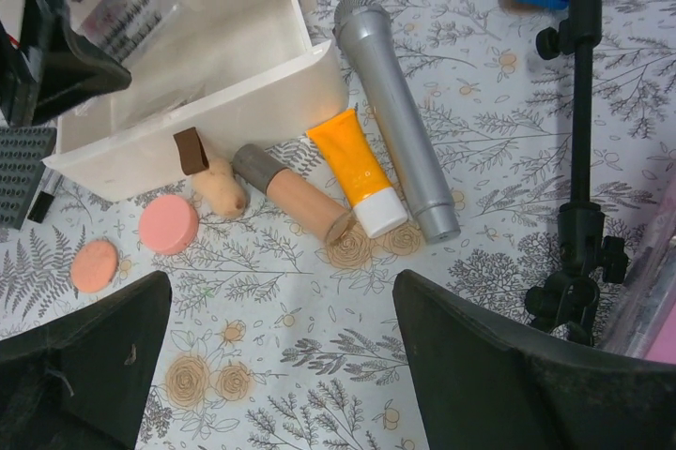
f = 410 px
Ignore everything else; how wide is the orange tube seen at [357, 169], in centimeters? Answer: Around 3.4 cm
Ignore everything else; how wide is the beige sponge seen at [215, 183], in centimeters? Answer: Around 3.0 cm
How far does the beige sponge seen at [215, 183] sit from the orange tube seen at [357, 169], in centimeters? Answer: Around 11.8 cm
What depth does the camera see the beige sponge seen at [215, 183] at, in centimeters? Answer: Around 34.3 cm
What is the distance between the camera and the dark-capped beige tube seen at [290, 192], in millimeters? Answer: Around 324 mm
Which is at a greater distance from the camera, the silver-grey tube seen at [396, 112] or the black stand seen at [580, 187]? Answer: The silver-grey tube
